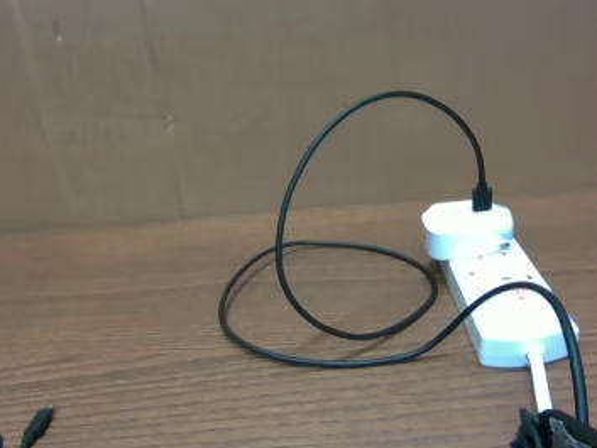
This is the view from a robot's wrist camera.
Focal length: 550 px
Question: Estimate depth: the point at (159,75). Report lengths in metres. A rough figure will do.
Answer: 0.59 m

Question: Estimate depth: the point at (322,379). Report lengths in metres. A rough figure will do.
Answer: 0.38 m

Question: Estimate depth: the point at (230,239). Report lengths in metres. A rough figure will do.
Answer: 0.59 m

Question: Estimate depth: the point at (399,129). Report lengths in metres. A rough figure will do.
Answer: 0.60 m

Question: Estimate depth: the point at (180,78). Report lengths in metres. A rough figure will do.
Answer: 0.59 m

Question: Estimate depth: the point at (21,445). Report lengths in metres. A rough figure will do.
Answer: 0.34 m

